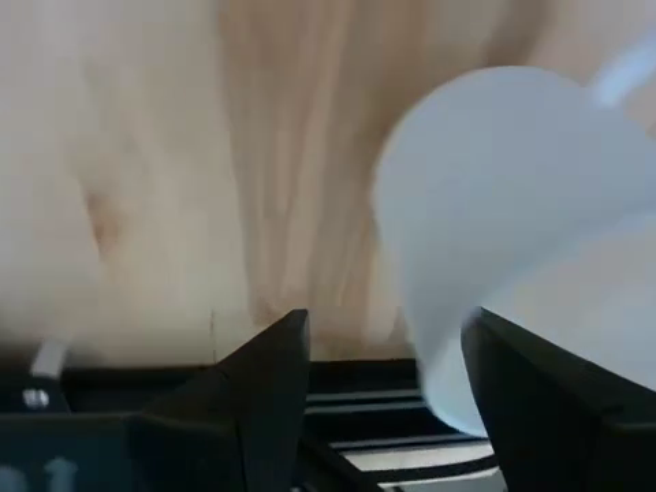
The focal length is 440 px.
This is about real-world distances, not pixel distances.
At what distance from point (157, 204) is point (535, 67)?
150 millimetres

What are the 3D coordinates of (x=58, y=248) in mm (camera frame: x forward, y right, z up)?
(179, -108, -1)

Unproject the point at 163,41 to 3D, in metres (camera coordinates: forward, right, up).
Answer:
(0.137, -0.050, 0.063)

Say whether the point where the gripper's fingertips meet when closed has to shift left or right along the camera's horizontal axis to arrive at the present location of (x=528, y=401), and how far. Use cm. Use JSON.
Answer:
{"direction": "right", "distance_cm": 2.0}

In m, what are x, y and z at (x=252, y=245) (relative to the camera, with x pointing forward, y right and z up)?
(0.193, -0.033, 0.000)

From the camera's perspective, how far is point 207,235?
0.186 metres

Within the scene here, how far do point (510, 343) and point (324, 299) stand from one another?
0.144 meters

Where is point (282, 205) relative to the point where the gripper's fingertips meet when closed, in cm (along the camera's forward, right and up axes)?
(7.3, -3.2, 3.7)

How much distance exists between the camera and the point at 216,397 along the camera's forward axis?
64 millimetres

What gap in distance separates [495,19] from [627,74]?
0.062 metres

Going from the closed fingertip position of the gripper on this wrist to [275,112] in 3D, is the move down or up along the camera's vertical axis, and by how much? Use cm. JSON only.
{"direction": "up", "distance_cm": 6.7}

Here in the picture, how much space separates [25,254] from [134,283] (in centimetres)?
4.2

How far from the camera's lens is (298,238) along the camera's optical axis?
0.636 feet

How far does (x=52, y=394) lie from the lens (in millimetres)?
201

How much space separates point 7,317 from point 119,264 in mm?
59

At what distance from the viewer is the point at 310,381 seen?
0.244 meters

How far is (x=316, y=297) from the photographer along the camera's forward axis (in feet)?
0.719

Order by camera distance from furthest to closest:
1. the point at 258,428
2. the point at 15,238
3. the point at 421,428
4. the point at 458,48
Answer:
the point at 421,428, the point at 15,238, the point at 458,48, the point at 258,428

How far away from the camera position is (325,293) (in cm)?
21.8

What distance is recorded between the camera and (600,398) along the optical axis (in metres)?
0.060

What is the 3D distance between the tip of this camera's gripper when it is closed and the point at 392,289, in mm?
116

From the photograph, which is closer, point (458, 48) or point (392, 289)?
point (458, 48)

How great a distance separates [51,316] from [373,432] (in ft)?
0.600

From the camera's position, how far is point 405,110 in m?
0.163

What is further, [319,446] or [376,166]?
[319,446]

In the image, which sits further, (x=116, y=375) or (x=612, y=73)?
(x=116, y=375)

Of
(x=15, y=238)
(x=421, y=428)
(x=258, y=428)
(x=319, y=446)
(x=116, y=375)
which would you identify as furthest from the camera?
(x=421, y=428)
